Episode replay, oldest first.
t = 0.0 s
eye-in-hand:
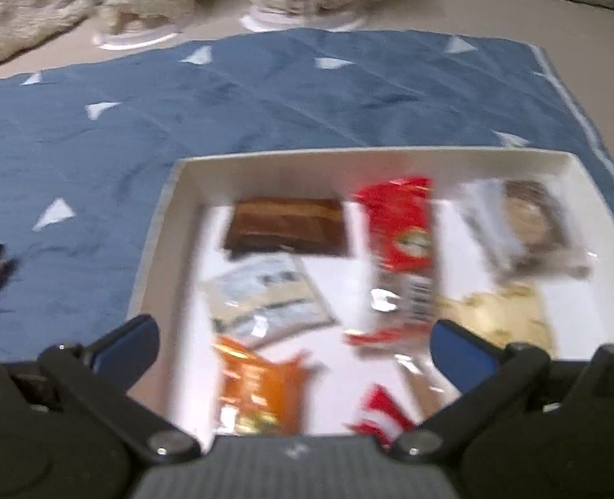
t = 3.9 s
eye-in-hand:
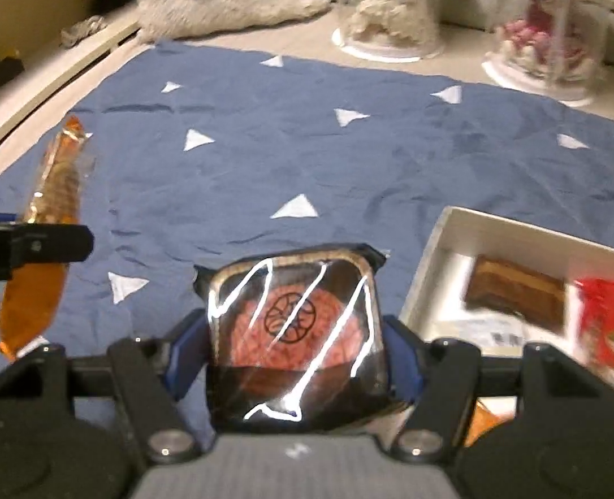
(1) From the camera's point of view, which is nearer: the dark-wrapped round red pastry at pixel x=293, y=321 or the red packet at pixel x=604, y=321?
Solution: the dark-wrapped round red pastry
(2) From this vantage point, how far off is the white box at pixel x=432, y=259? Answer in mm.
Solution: about 304 millimeters
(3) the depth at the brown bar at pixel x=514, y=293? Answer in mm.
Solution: about 307 millimeters
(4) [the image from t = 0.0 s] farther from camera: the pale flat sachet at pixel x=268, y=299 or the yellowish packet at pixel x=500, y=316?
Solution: the pale flat sachet
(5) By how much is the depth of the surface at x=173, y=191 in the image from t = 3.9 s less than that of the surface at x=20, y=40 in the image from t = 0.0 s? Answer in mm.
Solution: 111 millimeters
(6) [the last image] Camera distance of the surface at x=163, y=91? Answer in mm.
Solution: about 542 millimeters
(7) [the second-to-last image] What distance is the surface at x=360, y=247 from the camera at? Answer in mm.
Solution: about 303 millimeters
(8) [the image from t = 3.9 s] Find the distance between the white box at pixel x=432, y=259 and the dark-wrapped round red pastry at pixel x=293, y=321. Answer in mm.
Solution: about 209 millimeters
